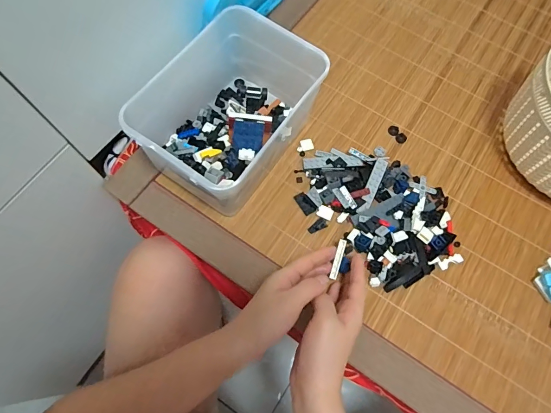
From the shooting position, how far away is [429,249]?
1.453 ft

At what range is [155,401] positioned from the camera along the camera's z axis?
1.120 feet

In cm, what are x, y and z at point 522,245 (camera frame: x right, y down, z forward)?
(32.1, 5.1, 46.5)

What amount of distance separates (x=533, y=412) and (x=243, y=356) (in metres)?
0.329

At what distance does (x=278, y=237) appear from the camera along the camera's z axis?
0.465 m

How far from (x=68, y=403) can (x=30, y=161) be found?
24.1 cm

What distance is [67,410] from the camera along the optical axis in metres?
0.350

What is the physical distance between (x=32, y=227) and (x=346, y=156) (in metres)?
0.396

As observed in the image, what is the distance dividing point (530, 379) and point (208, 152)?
0.450 m

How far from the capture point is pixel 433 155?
512 millimetres

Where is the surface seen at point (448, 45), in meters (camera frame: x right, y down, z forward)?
(0.285, -0.266, 0.589)

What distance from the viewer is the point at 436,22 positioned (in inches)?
23.87

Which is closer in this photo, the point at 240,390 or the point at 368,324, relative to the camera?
the point at 368,324

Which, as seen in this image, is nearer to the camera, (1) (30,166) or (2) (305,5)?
(1) (30,166)

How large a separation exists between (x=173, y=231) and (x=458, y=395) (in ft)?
1.268

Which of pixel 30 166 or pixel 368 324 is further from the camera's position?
pixel 368 324

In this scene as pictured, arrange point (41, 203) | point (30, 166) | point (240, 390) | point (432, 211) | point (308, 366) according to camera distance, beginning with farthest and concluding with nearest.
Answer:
point (240, 390), point (432, 211), point (41, 203), point (30, 166), point (308, 366)

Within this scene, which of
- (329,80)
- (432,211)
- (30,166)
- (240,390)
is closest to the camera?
(30,166)

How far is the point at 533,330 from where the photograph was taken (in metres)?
0.425

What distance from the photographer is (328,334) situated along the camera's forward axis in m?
0.338

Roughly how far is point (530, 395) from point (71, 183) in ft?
1.899

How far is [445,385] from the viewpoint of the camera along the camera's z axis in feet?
1.325

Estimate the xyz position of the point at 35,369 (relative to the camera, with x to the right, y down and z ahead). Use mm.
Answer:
(-343, 234, 534)
